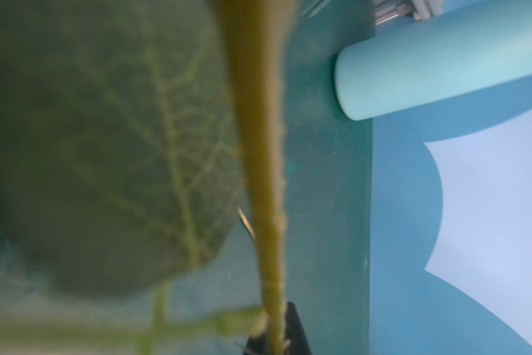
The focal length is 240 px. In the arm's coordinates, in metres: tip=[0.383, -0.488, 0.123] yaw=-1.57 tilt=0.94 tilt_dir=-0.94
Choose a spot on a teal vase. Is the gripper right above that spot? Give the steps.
Teal vase: pixel (450, 53)
Where the gripper would land: (167, 253)
Error right in the image ≈ 0.207 m
Error up in the image ≈ 0.159 m
Image right, in the arm's axes = (cos(yaw), sin(yaw)) = (cos(-1.57), sin(-1.57)) = (0.001, -1.000)
Image up, in the arm's axes = (-sin(yaw), cos(yaw)) = (1.000, 0.001)
Move = error right × image right + error up × image up = 0.207 × (0.001, -1.000) + 0.159 × (1.000, 0.001) = (0.159, -0.207) m
Target = tip + move = (0.383, -0.488) + (0.159, -0.207) = (0.542, -0.695) m
Length of the move = √(0.159² + (-0.207)²) = 0.261 m
Lined up (within 0.02 m)? 0.261 ≥ 0.02, so no
